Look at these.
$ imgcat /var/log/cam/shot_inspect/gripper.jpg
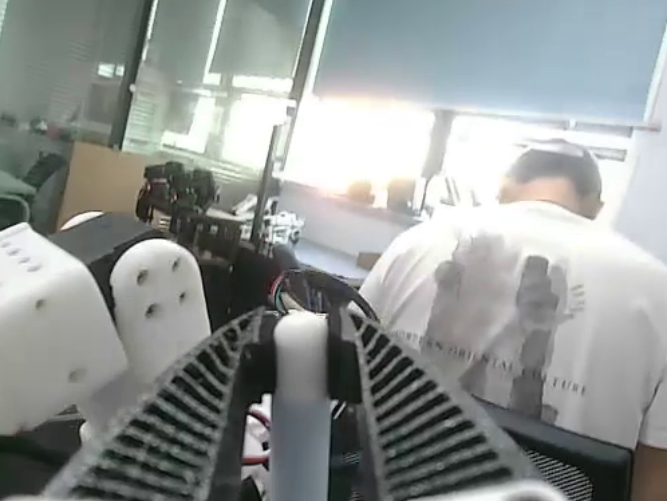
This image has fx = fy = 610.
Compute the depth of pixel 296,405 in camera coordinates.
0.13 m
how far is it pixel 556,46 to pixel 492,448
2.34 m
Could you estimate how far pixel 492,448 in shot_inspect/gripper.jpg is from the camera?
0.09 m
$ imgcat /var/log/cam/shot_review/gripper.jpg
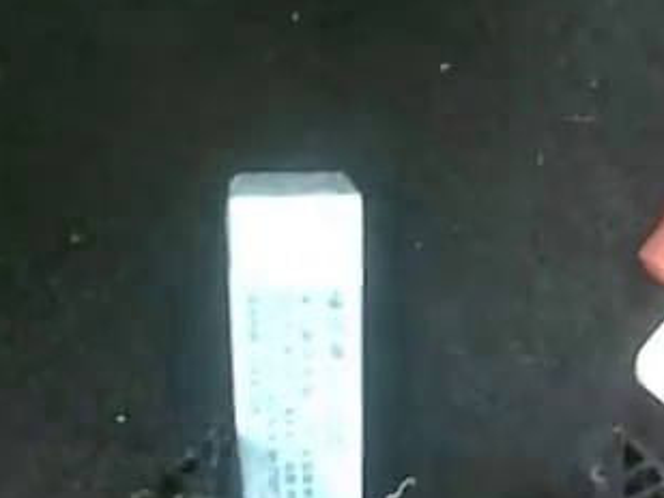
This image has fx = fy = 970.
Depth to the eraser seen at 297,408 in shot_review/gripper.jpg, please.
0.12 m
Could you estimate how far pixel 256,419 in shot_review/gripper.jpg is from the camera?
0.12 m
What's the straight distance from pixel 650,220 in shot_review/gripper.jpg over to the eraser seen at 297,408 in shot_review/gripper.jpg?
0.06 m
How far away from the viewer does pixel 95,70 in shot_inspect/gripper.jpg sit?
2.64 m
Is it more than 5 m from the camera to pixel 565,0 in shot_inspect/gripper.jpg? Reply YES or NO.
NO
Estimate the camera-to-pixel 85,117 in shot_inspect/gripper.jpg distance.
2.64 m
